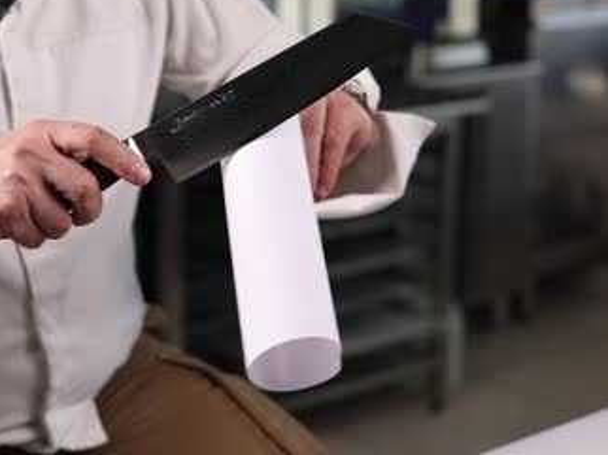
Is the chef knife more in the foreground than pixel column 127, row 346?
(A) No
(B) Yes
B
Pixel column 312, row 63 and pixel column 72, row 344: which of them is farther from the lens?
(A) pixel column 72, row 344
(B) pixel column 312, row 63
A
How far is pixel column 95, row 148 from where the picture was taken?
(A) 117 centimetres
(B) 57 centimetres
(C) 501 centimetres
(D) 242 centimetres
A
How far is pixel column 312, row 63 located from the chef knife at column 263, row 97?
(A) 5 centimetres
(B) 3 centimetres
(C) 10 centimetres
A
